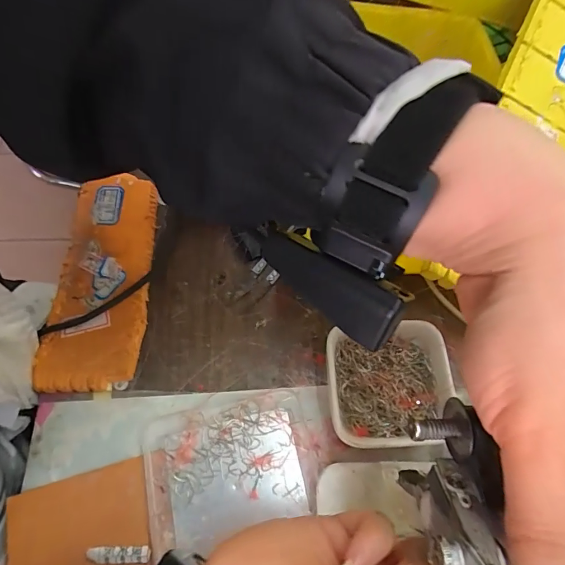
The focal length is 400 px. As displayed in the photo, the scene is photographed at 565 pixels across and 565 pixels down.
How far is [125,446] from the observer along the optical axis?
0.884ft

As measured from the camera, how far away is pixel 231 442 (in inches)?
10.62

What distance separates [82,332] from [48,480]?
0.097 meters

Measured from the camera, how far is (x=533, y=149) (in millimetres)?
122

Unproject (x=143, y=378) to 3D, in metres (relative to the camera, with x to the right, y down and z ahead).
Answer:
(-0.101, 0.070, 0.290)

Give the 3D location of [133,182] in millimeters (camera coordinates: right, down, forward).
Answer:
(-128, -86, 344)

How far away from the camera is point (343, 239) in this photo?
17.1 centimetres

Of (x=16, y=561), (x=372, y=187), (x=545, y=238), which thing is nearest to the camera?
(x=545, y=238)

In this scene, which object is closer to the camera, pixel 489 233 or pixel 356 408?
pixel 489 233

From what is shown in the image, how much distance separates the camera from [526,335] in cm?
11.9

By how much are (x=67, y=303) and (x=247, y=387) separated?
0.149m

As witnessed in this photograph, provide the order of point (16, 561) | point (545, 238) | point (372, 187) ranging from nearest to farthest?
point (545, 238) → point (372, 187) → point (16, 561)

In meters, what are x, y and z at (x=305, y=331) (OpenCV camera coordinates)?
(0.018, 0.038, 0.311)

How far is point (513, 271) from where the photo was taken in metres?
0.124

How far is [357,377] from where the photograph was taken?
0.281 meters

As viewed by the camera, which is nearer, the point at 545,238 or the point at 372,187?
the point at 545,238

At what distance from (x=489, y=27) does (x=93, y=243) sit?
1.362 feet

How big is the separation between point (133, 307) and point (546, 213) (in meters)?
0.266

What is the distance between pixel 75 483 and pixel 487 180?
28.7 cm

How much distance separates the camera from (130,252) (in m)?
0.317

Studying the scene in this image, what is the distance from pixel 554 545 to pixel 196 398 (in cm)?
22.0

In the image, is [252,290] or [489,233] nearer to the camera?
[489,233]

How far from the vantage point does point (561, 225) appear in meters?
0.117
